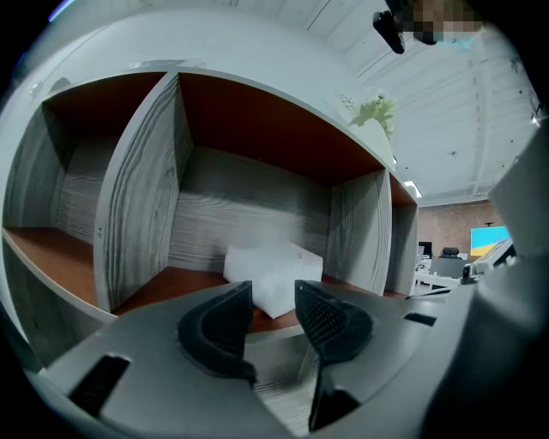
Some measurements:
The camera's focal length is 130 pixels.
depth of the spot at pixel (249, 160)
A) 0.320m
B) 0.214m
B)
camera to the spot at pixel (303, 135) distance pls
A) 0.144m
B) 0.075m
A)
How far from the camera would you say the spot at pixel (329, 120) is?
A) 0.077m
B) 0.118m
B)
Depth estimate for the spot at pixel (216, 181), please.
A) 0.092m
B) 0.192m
B)
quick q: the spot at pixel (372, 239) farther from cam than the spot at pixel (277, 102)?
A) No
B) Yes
B)
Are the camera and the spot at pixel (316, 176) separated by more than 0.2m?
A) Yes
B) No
A)
